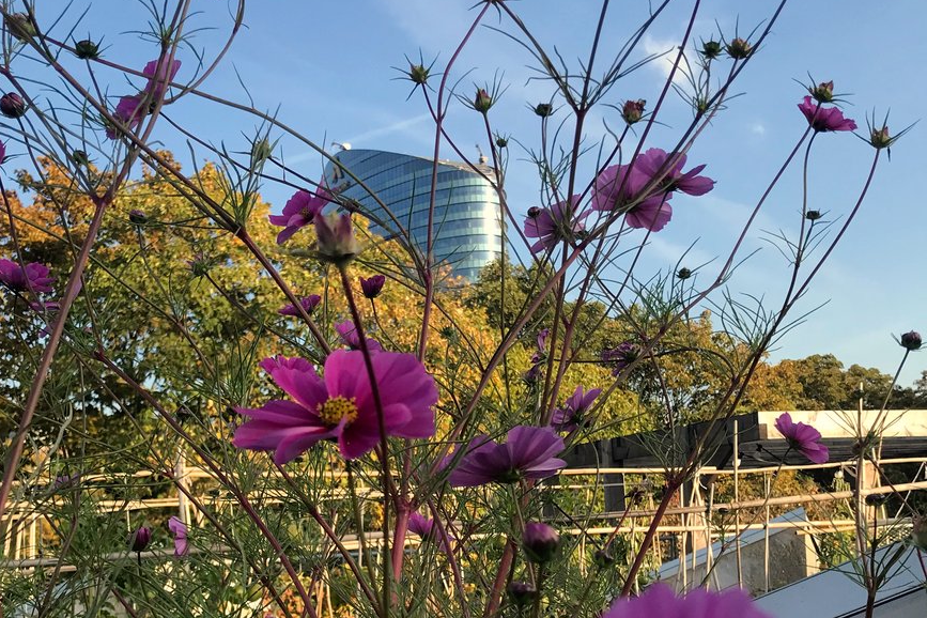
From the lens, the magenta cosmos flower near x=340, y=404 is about 40.3 cm away.
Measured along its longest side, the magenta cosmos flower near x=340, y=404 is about 6.4 cm.
